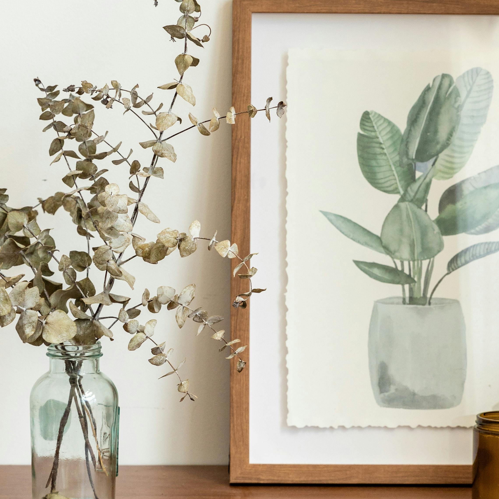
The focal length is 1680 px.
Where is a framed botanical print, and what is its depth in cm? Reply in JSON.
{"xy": [419, 227], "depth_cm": 177.2}
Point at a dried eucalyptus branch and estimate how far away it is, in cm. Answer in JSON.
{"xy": [93, 214], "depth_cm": 157.7}
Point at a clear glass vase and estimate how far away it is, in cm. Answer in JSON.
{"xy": [73, 436], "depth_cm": 161.1}
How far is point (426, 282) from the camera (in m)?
1.767
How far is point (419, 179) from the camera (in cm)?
177.6
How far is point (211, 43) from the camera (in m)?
1.807
